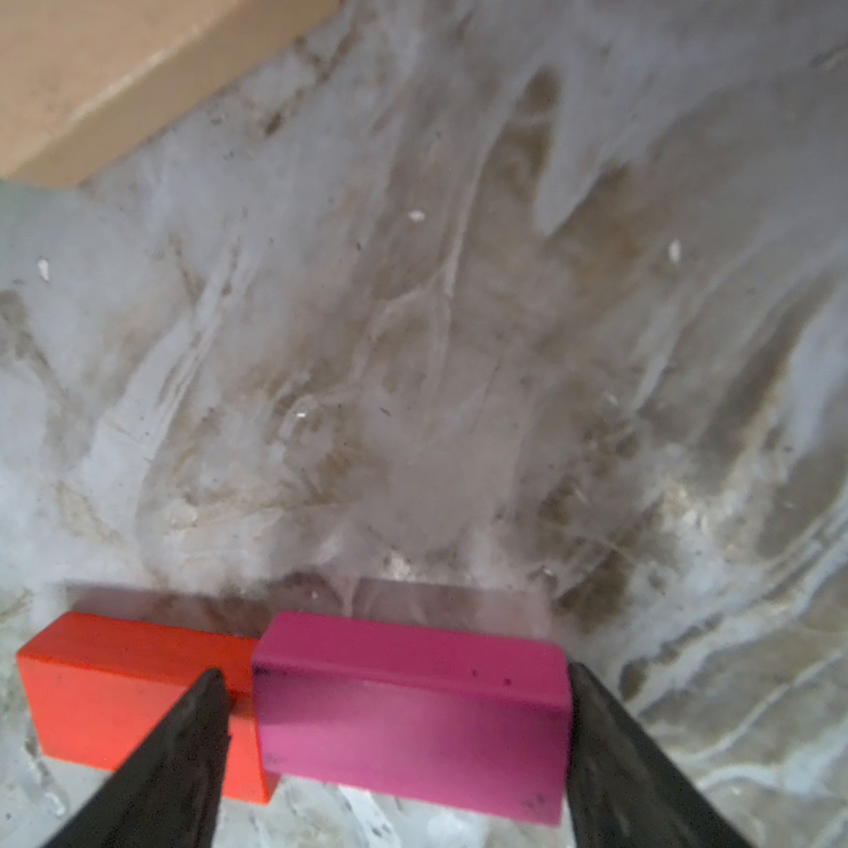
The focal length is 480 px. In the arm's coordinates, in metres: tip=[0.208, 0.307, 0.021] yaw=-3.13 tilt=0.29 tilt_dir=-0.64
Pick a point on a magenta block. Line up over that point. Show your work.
Magenta block: at (410, 705)
Going straight down, the gripper lands at: (398, 692)
Offset right in the picture ~ 0.003 m
Offset up in the picture ~ 0.004 m
Picture right, in the arm's axes = (cos(yaw), sin(yaw)) = (cos(-3.13), sin(-3.13)) = (-1.000, -0.012)
Picture up, in the arm's axes = (-sin(yaw), cos(yaw)) = (0.012, -1.000)
Move = offset right * picture right + offset up * picture up = 0.003 * (-1.000, -0.012) + 0.004 * (0.012, -1.000) = (-0.003, -0.004) m
Target = tip + move = (0.208, 0.307) + (-0.003, -0.004) = (0.205, 0.303) m
Distance to move = sqrt((-0.003)**2 + (-0.004)**2) = 0.005 m
Already lined up (within 0.02 m)? 0.005 < 0.02, so yes
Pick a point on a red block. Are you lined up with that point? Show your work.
Red block: at (124, 682)
Going straight down, the gripper lands at: (398, 692)
Offset right in the picture ~ -0.059 m
Offset up in the picture ~ -0.004 m
Picture right, in the arm's axes = (cos(yaw), sin(yaw)) = (cos(-3.13), sin(-3.13)) = (-1.000, -0.012)
Picture up, in the arm's axes = (-sin(yaw), cos(yaw)) = (0.012, -1.000)
Move = offset right * picture right + offset up * picture up = -0.059 * (-1.000, -0.012) + (-0.004) * (0.012, -1.000) = (0.059, 0.005) m
Target = tip + move = (0.208, 0.307) + (0.059, 0.005) = (0.267, 0.312) m
Distance to move = sqrt(0.059**2 + 0.005**2) = 0.059 m
Lined up (within 0.02 m)? 0.059 >= 0.02, so no
